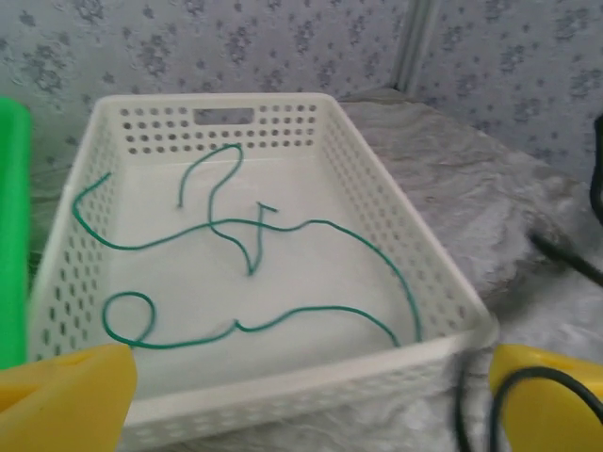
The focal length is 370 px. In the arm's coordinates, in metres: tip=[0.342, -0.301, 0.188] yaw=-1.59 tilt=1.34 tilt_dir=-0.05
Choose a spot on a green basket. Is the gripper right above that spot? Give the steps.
Green basket: pixel (15, 122)
Going straight down, the gripper lands: below the image
Error right in the image ≈ -0.235 m
Error up in the image ≈ 0.233 m
Image right, in the arm's axes = (cos(yaw), sin(yaw)) = (cos(-1.59), sin(-1.59)) = (-0.019, -1.000)
Image up, in the arm's axes = (-sin(yaw), cos(yaw)) = (1.000, -0.019)
Move = error right * image right + error up * image up = -0.235 * (-0.019, -1.000) + 0.233 * (1.000, -0.019) = (0.237, 0.231) m
New position = tip + move = (0.342, -0.301) + (0.237, 0.231) = (0.579, -0.070) m
Distance to move = sqrt(0.237^2 + 0.231^2) = 0.331 m
Lined up (within 0.02 m)? 0.331 >= 0.02, so no
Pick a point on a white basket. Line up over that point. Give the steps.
White basket: pixel (311, 167)
Going straight down, the gripper lands: below the image
Error right in the image ≈ 0.017 m
Error up in the image ≈ 0.353 m
Image right, in the arm's axes = (cos(yaw), sin(yaw)) = (cos(-1.59), sin(-1.59)) = (-0.019, -1.000)
Image up, in the arm's axes = (-sin(yaw), cos(yaw)) = (1.000, -0.019)
Move = error right * image right + error up * image up = 0.017 * (-0.019, -1.000) + 0.353 * (1.000, -0.019) = (0.353, -0.024) m
New position = tip + move = (0.342, -0.301) + (0.353, -0.024) = (0.695, -0.325) m
Distance to move = sqrt(0.353^2 + (-0.024)^2) = 0.354 m
Lined up before moving (within 0.02 m)? 0.354 >= 0.02, so no
